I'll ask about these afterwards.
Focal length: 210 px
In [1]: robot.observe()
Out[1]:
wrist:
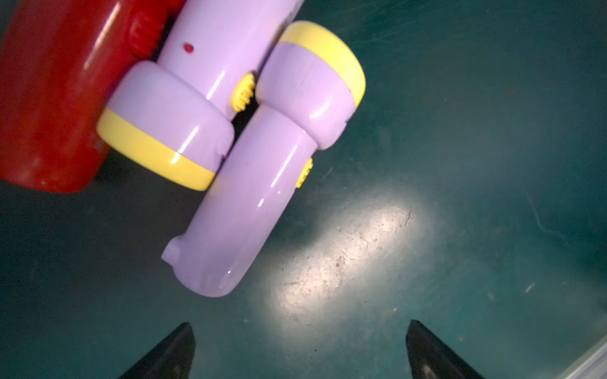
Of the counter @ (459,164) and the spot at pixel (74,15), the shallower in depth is the spot at pixel (74,15).
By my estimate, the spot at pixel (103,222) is 11.9 centimetres from the camera.
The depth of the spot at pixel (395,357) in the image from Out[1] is 17.9 centimetres.
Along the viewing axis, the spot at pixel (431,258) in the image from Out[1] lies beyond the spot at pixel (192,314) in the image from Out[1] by 3.1 centimetres.
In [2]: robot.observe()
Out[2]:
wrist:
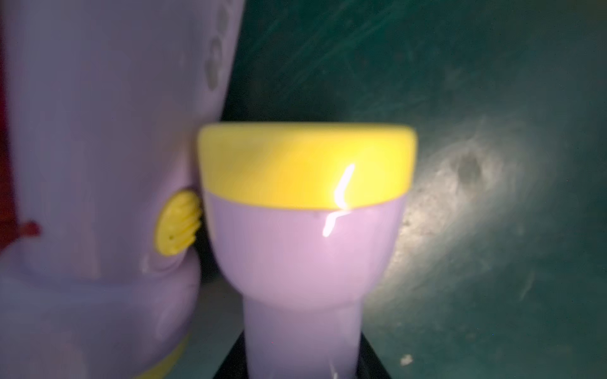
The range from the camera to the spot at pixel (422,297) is 9.3 centimetres.
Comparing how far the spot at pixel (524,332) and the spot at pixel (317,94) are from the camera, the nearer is the spot at pixel (317,94).
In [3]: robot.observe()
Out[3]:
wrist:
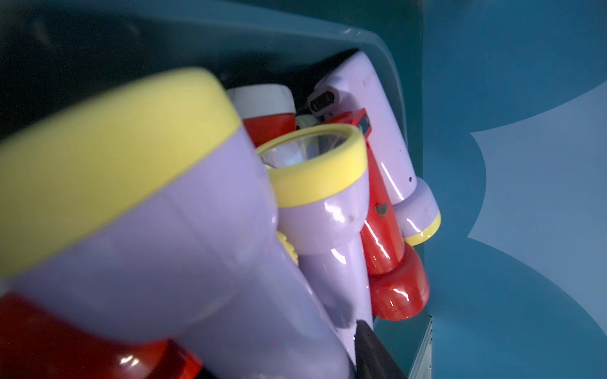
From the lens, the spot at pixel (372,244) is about 11.7 centimetres away.
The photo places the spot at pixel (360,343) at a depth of 7.9 centimetres.
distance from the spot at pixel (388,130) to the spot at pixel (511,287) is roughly 52.0 centimetres
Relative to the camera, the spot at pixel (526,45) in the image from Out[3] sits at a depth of 30.9 centimetres.
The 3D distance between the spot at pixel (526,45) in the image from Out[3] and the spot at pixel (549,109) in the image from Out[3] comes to 9.5 centimetres.
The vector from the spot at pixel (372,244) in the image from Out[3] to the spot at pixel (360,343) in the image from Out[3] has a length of 5.0 centimetres.
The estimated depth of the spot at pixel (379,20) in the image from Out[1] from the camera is 12.7 centimetres.
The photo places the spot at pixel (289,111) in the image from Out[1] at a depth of 9.3 centimetres.
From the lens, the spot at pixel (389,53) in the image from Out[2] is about 6.4 centimetres away.
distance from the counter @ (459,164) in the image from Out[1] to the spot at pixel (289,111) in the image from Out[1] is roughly 13.9 centimetres
